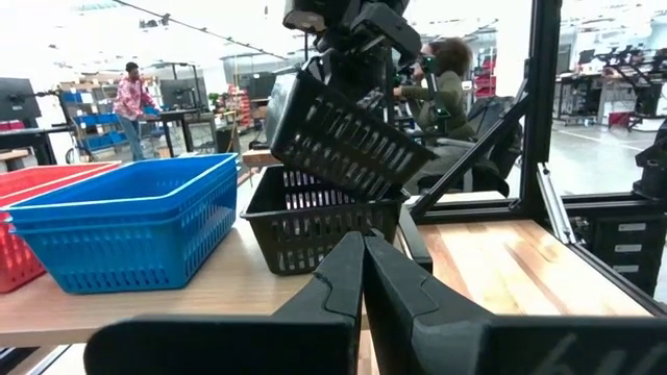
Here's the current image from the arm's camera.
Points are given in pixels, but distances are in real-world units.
Find the distance between pixel [180, 280] and pixel [279, 194]. Reply in plain English. Answer: ~13.0 cm
Find the distance between pixel [535, 255] and pixel [22, 355]. Reply in plain English. Answer: ~70.5 cm
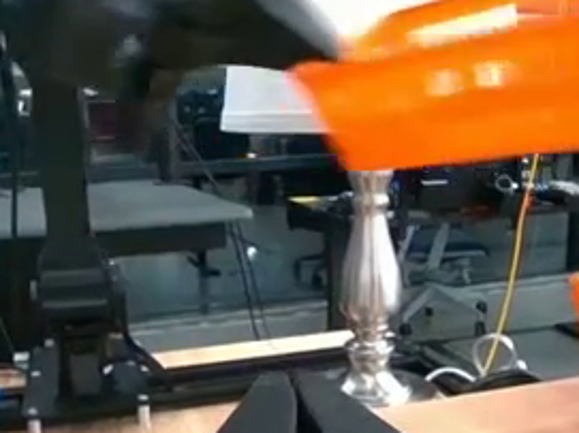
Find the distance between pixel [569, 242] and pixel [261, 267]. Reply in plain English. Answer: ~188.4 cm
Find the distance between pixel [357, 1] and pixel [524, 190]. Reply in plain English. Answer: ~221.0 cm
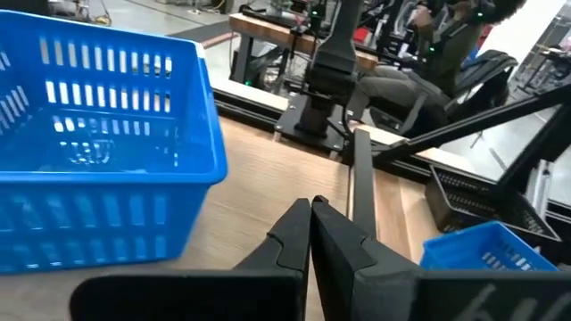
Find the distance between pixel [351, 235] and pixel [402, 168]. Reply in plain English. Answer: ~49.4 cm
Find the distance between pixel [350, 251] and pixel [515, 290]. Reply in plain English. Answer: ~3.3 cm
